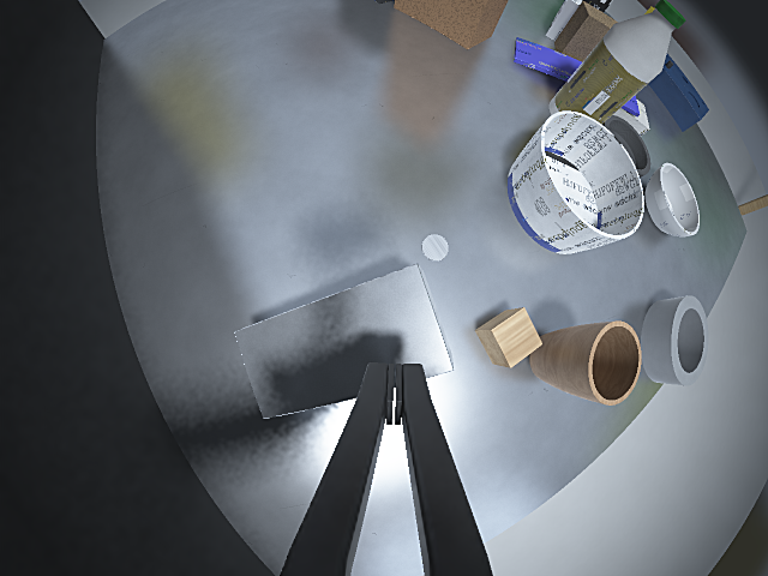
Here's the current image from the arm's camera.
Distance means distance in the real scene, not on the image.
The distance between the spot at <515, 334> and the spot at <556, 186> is 12 cm.
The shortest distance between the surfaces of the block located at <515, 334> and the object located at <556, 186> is 7 cm.
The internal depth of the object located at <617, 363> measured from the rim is 8 cm.
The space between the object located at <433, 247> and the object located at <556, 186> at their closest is 8 cm.
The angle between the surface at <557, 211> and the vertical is 1°.
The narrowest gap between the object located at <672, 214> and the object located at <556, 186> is 10 cm.
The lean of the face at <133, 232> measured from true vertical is 90°.
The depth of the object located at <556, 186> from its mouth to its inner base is 7 cm.
